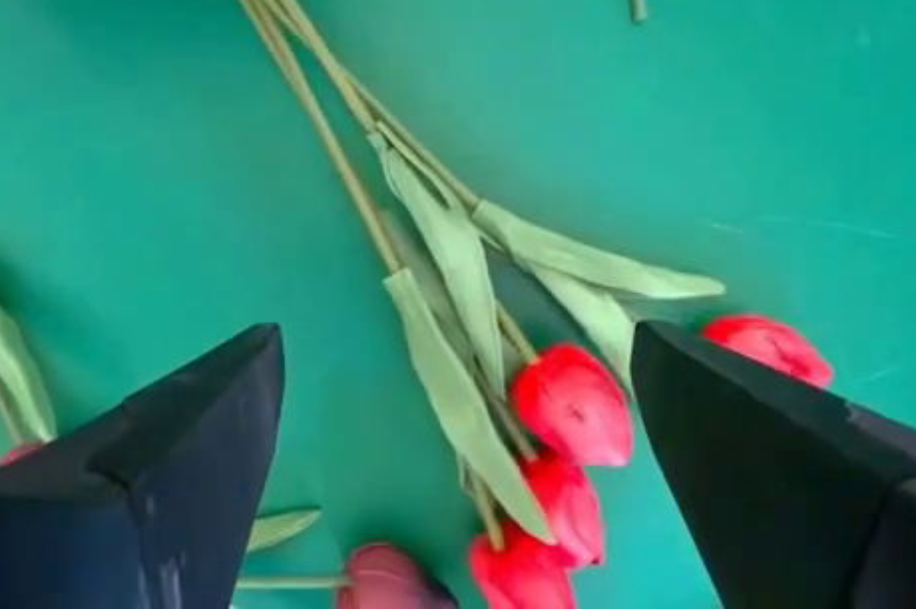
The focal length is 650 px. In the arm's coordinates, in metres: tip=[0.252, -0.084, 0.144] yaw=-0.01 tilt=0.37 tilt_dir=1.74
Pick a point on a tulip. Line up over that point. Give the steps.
Tulip: at (753, 337)
Where the gripper would land: (442, 296)
Offset right in the image ≈ 0.112 m
Offset up in the image ≈ -0.014 m
Image right, in the arm's axes = (cos(yaw), sin(yaw)) = (cos(-0.01), sin(-0.01)) = (1.000, -0.010)
Image up, in the arm's axes = (-sin(yaw), cos(yaw)) = (0.010, 1.000)
Move = offset right * image right + offset up * image up = 0.112 * (1.000, -0.010) + (-0.014) * (0.010, 1.000) = (0.112, -0.015) m
Target = tip + move = (0.252, -0.084) + (0.112, -0.015) = (0.364, -0.099) m
Length of the move = sqrt(0.112^2 + (-0.015)^2) = 0.113 m
Lined up before moving (within 0.02 m)? 0.113 >= 0.02, so no
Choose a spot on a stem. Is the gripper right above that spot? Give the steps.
Stem: at (642, 4)
Where the gripper would land: (442, 296)
Offset right in the image ≈ 0.077 m
Offset up in the image ≈ 0.113 m
Image right, in the arm's axes = (cos(yaw), sin(yaw)) = (cos(-0.01), sin(-0.01)) = (1.000, -0.010)
Image up, in the arm's axes = (-sin(yaw), cos(yaw)) = (0.010, 1.000)
Move = offset right * image right + offset up * image up = 0.077 * (1.000, -0.010) + 0.113 * (0.010, 1.000) = (0.078, 0.112) m
Target = tip + move = (0.252, -0.084) + (0.078, 0.112) = (0.330, 0.028) m
Length of the move = sqrt(0.078^2 + 0.112^2) = 0.136 m
Lined up (within 0.02 m)? 0.136 >= 0.02, so no
